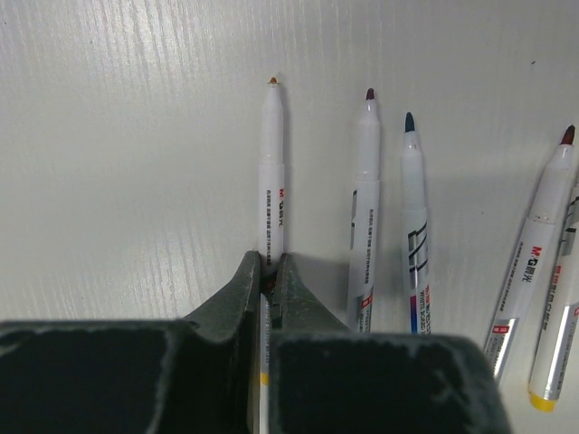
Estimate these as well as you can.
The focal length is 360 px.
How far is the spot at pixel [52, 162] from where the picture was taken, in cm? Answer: 14.4 centimeters
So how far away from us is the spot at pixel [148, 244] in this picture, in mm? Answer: 151 millimeters
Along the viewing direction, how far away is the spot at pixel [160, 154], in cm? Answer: 14.0 centimeters
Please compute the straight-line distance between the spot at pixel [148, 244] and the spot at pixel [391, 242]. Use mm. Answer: 102 millimeters
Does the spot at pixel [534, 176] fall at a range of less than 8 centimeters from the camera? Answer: no
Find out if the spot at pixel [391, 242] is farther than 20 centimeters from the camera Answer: no
